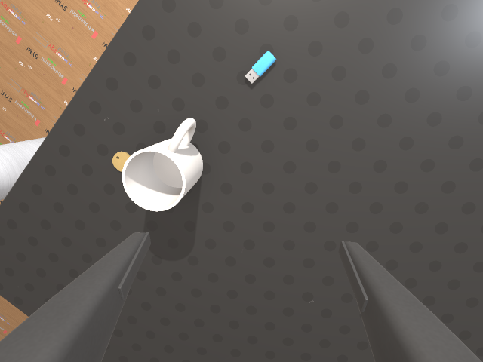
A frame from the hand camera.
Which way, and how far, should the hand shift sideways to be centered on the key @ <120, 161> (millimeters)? 172 millimeters left
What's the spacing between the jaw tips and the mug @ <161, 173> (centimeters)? 29.9 centimeters
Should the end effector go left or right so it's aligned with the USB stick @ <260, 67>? Right
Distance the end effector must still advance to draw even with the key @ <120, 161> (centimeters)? 26.2 centimeters
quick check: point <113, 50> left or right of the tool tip Left
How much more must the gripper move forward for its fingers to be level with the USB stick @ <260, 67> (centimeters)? 27.0 centimeters
